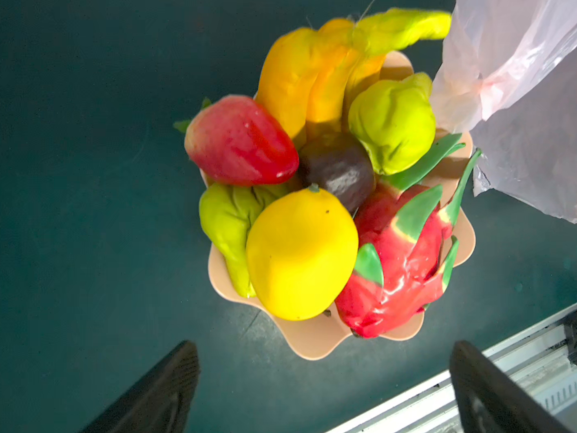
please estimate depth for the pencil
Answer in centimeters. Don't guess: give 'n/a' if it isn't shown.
n/a
